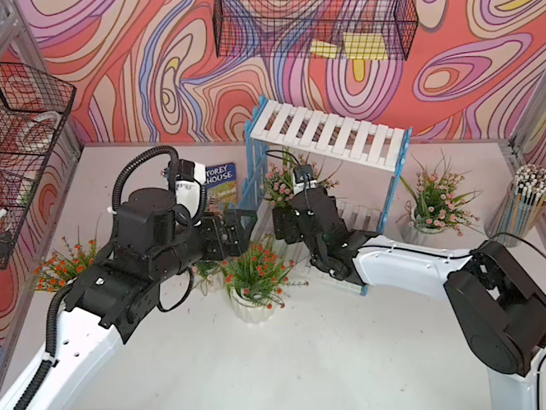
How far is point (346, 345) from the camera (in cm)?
89.2
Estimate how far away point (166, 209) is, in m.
0.54
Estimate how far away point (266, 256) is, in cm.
83.1
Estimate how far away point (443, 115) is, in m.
1.21
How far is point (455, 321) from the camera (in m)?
0.55
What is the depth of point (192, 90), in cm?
114.3
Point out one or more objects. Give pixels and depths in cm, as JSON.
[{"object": "pencil holder cup with pencils", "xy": [528, 189], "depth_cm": 90.3}]
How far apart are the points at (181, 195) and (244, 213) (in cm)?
9.3
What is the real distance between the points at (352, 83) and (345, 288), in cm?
50.1
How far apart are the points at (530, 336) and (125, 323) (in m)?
0.45
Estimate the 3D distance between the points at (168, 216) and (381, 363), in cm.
53.8
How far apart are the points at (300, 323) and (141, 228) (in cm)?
49.3
